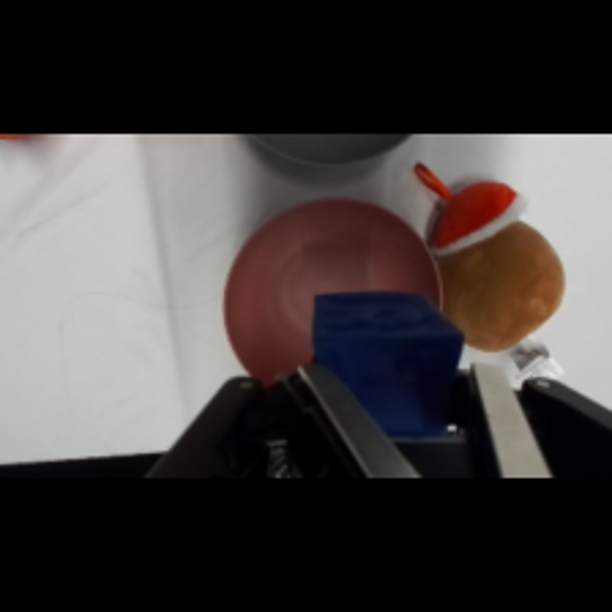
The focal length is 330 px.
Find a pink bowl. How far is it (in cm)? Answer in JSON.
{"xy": [307, 252], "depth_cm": 29.4}
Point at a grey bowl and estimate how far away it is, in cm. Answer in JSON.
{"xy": [321, 148], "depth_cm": 26.2}
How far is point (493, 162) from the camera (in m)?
0.288
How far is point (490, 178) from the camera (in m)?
0.292
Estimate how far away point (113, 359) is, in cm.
32.1
